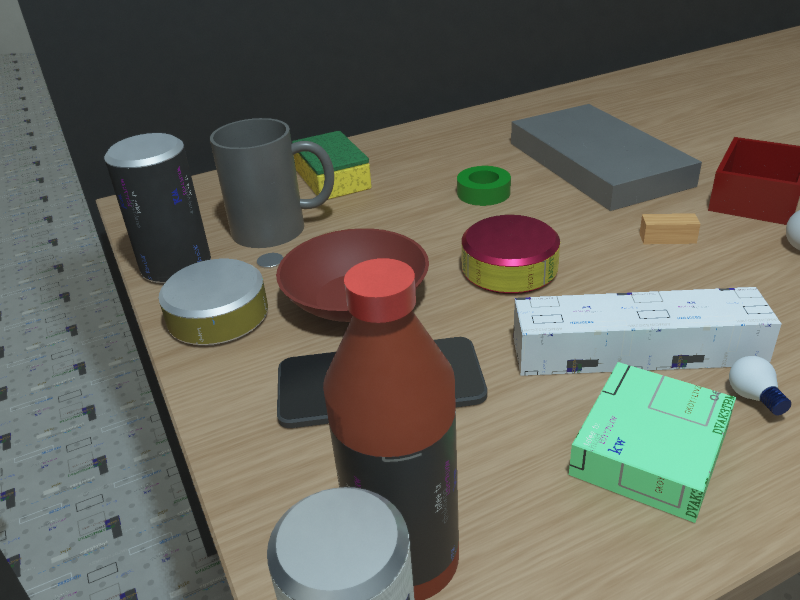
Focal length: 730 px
Tell me the distance between the camera and the sponge @ (343, 161). No need to be exact. Don't use digits.
Seventy-eight centimetres.

What's the depth of the bulb @ (758, 383) in this frame? No need to be exact. Don't use digits.
Forty-nine centimetres.

which one is more distant the tray @ (756, 190) or the spot at pixel (529, 355)
The tray @ (756, 190).

Say the depth of the spot at pixel (325, 199). No need to be exact. Don't use digits.
Seventy-three centimetres.

Need to know how much deeper the spot at pixel (121, 355) is than the spot at pixel (144, 543). No need to be exact. Don't use digits.
Forty-five centimetres.

Compared with the spot at pixel (420, 266), is the spot at pixel (688, 197) closer to the camera? Return a boolean.
False

Estimate how far from the lens the spot at pixel (542, 286) is. No need to be exact. Don't use digits.
Sixty-two centimetres.

how far away is the tray @ (756, 190) from the sponge @ (343, 161)
No need to be exact. Don't use digits.
Forty-one centimetres.

